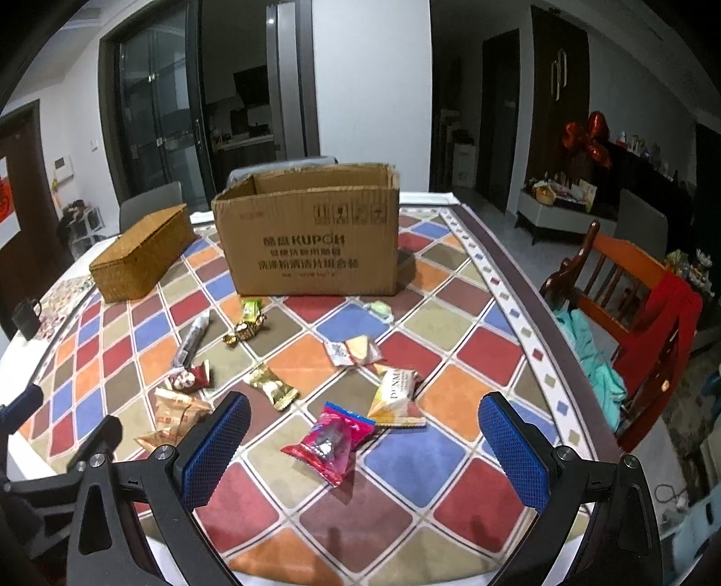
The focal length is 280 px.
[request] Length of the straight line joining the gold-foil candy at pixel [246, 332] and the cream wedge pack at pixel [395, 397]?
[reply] 19.7 centimetres
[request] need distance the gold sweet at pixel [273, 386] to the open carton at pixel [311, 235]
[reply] 17.5 centimetres
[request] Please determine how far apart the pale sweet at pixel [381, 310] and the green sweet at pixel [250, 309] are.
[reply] 17.0 centimetres
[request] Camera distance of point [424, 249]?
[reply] 47.3 centimetres
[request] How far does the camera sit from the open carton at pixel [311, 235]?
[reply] 31.4 centimetres
